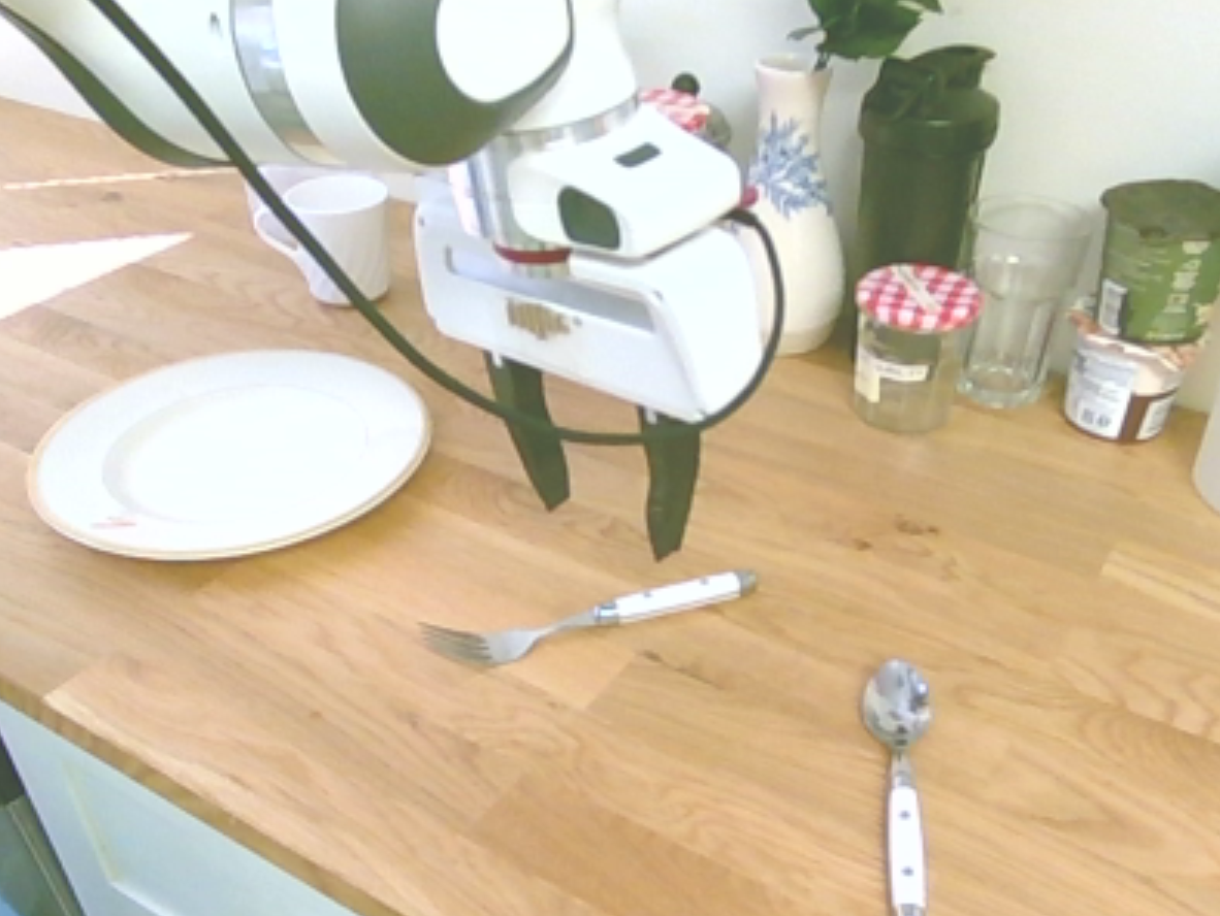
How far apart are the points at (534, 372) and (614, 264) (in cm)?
13.6
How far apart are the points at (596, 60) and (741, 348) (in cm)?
12.6
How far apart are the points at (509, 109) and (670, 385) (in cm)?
14.3
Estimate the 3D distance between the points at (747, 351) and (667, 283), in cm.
5.1
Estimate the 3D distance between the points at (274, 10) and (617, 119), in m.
0.151
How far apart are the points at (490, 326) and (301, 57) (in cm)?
21.2
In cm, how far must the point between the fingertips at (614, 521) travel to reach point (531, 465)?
5.4
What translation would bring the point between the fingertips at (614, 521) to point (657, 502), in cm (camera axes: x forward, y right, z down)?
-5.6, 2.2, -0.6
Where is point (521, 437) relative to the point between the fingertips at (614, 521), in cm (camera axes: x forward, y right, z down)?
0.0, -4.9, -4.4
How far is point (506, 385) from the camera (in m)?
0.626
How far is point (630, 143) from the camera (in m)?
0.495
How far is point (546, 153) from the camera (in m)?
0.486
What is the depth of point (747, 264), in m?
0.504
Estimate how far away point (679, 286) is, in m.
0.482
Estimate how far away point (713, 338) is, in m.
0.497
